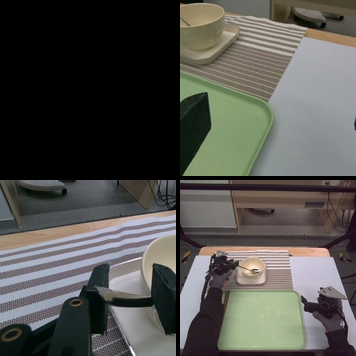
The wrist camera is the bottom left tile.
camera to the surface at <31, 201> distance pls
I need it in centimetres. 153.0 cm
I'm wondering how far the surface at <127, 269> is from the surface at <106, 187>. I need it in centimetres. 180.4 cm
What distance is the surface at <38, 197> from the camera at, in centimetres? 157.9 cm
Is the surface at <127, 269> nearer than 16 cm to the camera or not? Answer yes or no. no
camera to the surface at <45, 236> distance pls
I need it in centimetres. 29.6 cm
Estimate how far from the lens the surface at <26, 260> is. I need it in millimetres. 235 mm
